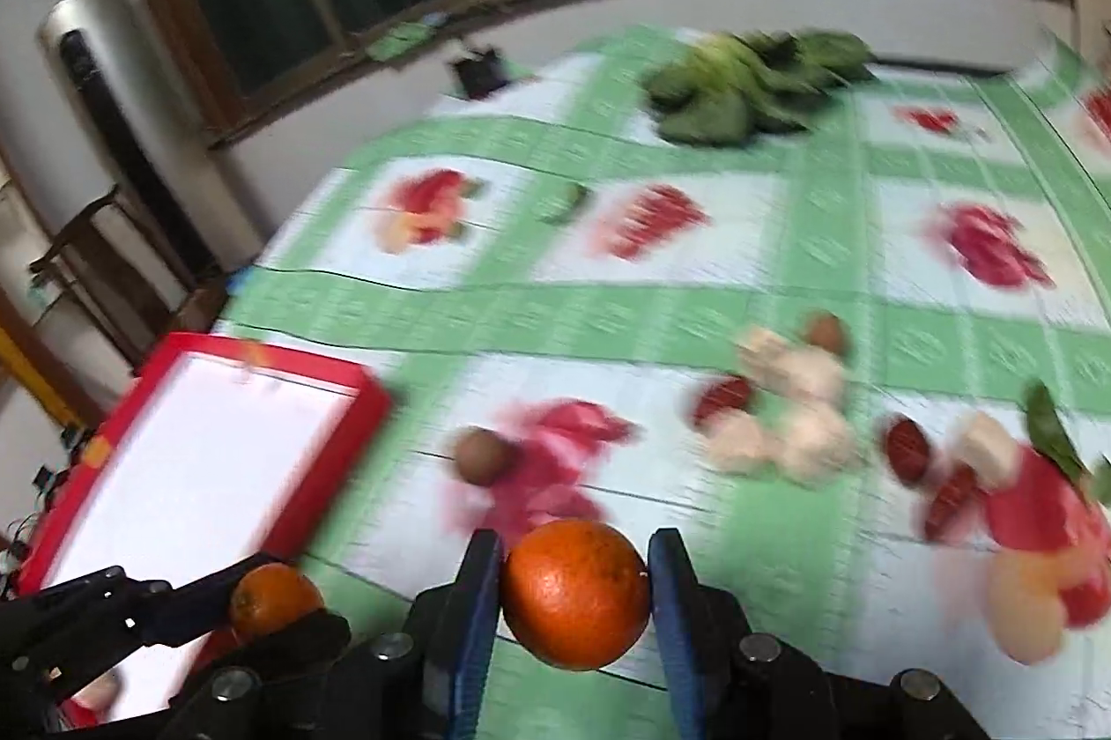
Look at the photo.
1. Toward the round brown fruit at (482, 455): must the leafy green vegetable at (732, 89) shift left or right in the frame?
Left
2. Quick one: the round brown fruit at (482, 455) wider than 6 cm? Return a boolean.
False
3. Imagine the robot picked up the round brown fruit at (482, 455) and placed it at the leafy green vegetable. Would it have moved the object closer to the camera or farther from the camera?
Farther
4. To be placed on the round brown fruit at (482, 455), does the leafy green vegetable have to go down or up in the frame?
Down
